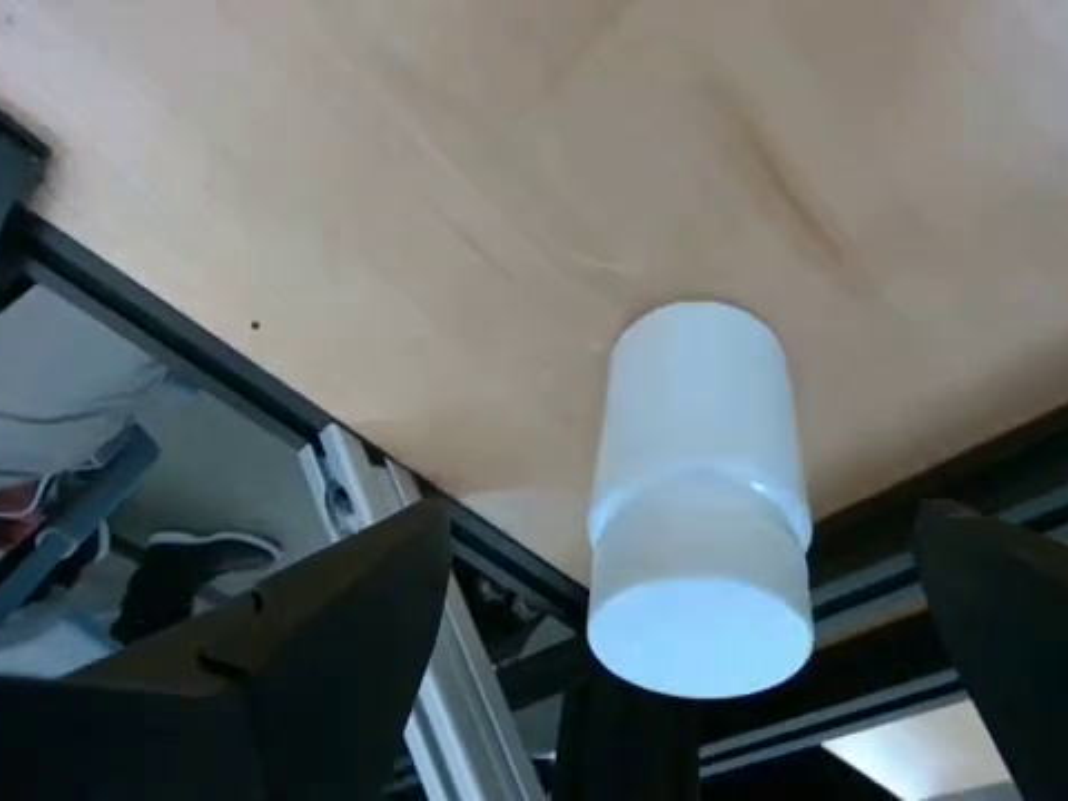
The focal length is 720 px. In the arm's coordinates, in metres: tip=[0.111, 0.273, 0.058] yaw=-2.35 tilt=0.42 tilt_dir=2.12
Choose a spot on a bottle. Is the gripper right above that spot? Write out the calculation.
Bottle: at (701, 501)
Where the gripper would land: (691, 277)
Error right in the picture: about 0.004 m
Error up in the picture: about -0.010 m
Picture right, in the arm's axes = (cos(yaw), sin(yaw)) = (cos(-2.35), sin(-2.35)) = (-0.703, -0.711)
Picture up, in the arm's axes = (-sin(yaw), cos(yaw)) = (0.711, -0.703)
Move = error right * picture right + error up * picture up = 0.004 * (-0.703, -0.711) + (-0.010) * (0.711, -0.703) = (-0.010, 0.004) m
Goal = tip + move = (0.111, 0.273) + (-0.010, 0.004) = (0.101, 0.277) m
Distance to move = sqrt((-0.010)^2 + 0.004^2) = 0.011 m
Lined up (within 0.02 m)? 0.011 < 0.02, so yes
